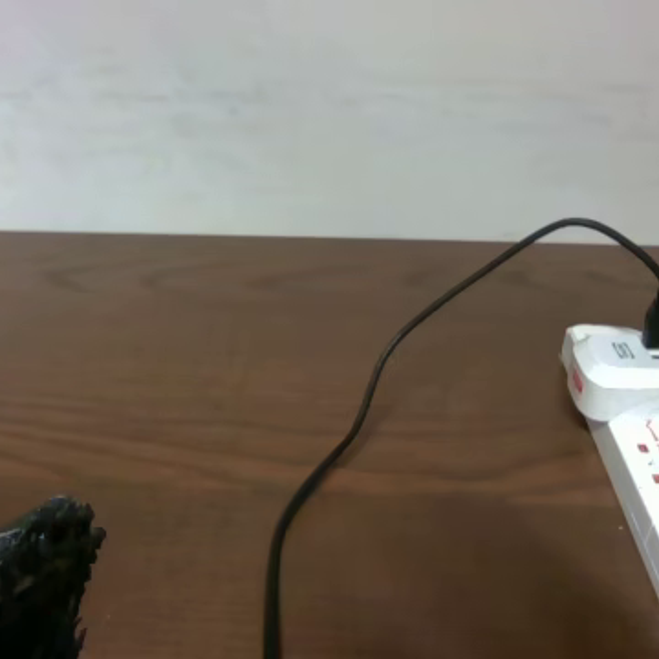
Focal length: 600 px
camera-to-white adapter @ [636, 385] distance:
32.5 cm
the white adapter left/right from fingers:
Right: 14.6 cm
